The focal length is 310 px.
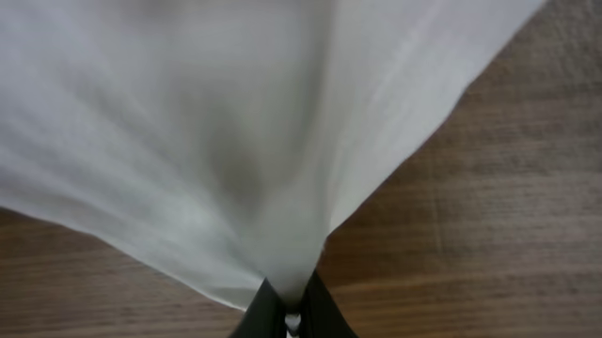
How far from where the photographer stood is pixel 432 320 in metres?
0.100

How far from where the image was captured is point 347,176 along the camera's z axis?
0.081 meters

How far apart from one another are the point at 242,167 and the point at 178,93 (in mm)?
25

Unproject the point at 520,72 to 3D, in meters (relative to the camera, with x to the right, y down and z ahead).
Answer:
(0.051, -0.022, 0.069)

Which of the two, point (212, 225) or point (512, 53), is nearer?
point (512, 53)

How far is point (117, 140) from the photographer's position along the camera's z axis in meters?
0.083

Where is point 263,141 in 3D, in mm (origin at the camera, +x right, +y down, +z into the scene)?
(-9, -7, 80)

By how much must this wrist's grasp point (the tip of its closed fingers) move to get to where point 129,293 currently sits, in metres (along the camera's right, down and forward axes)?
(-0.057, 0.008, 0.008)

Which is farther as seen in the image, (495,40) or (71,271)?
(71,271)

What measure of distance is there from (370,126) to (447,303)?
6.5 cm

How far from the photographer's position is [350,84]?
7.2cm

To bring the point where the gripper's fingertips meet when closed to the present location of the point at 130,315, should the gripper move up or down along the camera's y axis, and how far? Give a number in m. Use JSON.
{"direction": "down", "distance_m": 0.018}

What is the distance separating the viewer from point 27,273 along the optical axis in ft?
0.339

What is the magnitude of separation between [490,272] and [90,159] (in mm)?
121

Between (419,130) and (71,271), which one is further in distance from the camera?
(71,271)

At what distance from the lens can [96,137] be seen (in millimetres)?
83

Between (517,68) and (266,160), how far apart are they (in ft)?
0.207

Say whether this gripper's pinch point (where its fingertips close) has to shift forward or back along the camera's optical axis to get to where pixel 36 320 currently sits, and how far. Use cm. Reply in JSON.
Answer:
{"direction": "forward", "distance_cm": 1.8}

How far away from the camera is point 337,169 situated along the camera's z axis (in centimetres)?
8.0

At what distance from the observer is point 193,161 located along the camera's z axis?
84 millimetres

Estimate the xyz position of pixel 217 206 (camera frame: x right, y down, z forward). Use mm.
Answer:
(-23, 11, 88)

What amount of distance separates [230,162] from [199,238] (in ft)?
0.087

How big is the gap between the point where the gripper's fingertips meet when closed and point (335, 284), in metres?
0.012

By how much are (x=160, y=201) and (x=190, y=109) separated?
0.029 m

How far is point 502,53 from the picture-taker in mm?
67
